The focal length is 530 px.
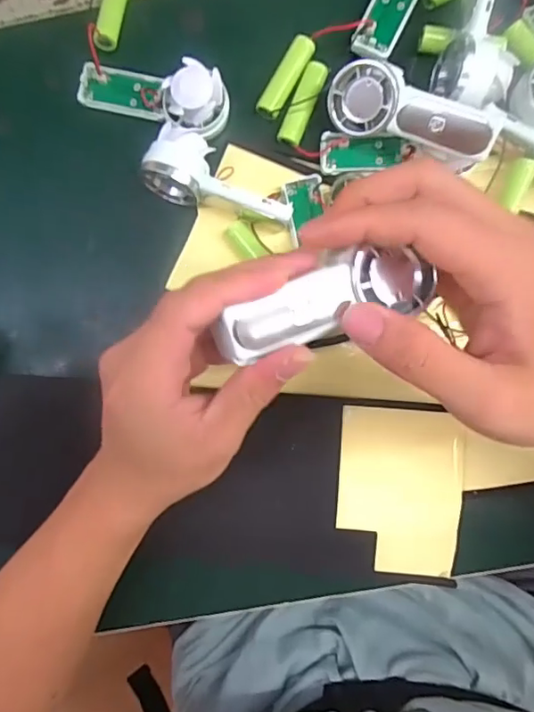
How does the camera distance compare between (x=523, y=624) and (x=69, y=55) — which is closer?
(x=69, y=55)

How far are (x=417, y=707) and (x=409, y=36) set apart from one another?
416 millimetres

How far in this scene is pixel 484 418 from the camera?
0.677ft

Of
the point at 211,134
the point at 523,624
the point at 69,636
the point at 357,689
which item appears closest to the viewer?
the point at 69,636

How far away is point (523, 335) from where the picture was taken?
0.664 feet

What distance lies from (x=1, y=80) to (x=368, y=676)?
1.586 ft

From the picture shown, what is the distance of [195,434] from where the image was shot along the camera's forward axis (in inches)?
9.24

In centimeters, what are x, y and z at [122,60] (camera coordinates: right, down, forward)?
(-9.2, -18.8, 32.7)

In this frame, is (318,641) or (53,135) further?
(318,641)

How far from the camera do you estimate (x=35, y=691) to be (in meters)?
0.277

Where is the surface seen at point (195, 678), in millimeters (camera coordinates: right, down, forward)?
(-63, 278, 456)

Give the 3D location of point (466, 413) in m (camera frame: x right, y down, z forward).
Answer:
(0.074, 0.021, 0.207)

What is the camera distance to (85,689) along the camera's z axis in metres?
0.658

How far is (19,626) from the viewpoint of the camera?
10.64 inches

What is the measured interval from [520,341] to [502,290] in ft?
0.066

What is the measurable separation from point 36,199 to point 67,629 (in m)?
0.259

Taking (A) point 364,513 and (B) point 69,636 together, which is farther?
(A) point 364,513

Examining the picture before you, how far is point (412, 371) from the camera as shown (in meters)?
0.209

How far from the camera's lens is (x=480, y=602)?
444mm

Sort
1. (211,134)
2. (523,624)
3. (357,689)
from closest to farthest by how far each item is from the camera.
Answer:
(211,134)
(357,689)
(523,624)

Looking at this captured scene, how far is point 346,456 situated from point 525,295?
6.57 inches

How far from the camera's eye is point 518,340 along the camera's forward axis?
0.204m

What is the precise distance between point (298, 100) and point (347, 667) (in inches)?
15.79
